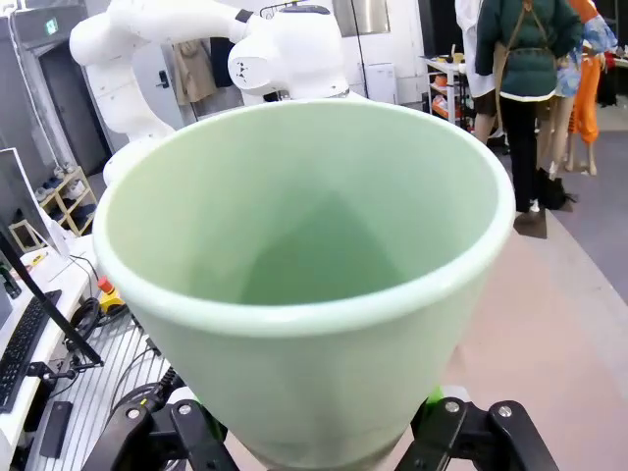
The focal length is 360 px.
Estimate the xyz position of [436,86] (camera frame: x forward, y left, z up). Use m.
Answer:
(2.740, -1.039, 1.394)

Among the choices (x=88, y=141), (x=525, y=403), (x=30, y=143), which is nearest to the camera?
(x=525, y=403)

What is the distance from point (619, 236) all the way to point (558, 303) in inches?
73.60

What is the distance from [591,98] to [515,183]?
1032mm

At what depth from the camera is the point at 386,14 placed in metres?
3.092

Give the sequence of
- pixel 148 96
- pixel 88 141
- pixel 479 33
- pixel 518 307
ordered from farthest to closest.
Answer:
1. pixel 88 141
2. pixel 148 96
3. pixel 479 33
4. pixel 518 307

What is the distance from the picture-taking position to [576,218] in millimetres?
1822

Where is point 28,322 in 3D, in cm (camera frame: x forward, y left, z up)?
(78.4, 83.7, -21.6)

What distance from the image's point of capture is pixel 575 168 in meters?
2.234

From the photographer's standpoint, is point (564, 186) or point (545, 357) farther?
point (564, 186)

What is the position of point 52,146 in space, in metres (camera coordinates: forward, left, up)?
(2.702, 2.563, 0.992)

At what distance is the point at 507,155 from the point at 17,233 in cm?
398.7

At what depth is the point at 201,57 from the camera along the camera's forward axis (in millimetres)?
3212

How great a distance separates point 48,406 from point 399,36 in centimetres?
401.2

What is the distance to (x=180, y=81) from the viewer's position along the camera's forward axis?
10.488 ft

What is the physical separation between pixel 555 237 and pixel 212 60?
346.1 cm

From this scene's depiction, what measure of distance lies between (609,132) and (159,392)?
4.220 meters

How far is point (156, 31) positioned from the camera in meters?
0.505

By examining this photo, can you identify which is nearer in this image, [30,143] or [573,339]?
[573,339]

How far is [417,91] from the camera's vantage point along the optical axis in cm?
362.0

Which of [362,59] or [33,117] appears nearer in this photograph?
[33,117]

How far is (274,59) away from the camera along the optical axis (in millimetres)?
421

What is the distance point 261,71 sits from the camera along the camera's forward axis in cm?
43.7
